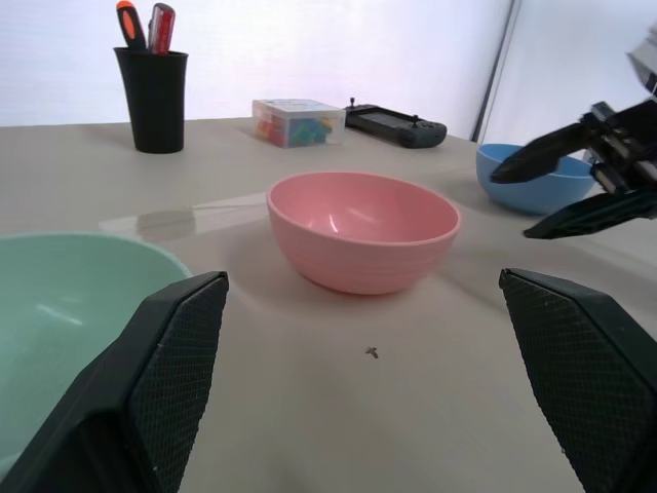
Tell me if the pink bowl at (362, 230) is beyond 620 millimetres from the camera. Answer yes or no.
no

Measure the straight-line distance from the spot at (287, 371) to the pink bowl at (362, 230). Measure in mm. Roughly is fine.
164 millimetres or so.

The spot at (331, 376) or the spot at (607, 365), farther from camera?
The spot at (331, 376) is more distant.

camera to the spot at (287, 371) distance pls
Measure in mm. Roughly is fine.
It's about 210 millimetres away.

Along the viewing direction, how far away is the spot at (614, 430) (mm)? Roughly is fine.
64 millimetres.

Is the spot at (451, 146) nearer to the point the photo was taken from than the spot at (403, 429)? Answer yes or no.
no

How far does the camera sit from the spot at (353, 384) (mm)? Roughly is fine.
Depth: 205 millimetres.

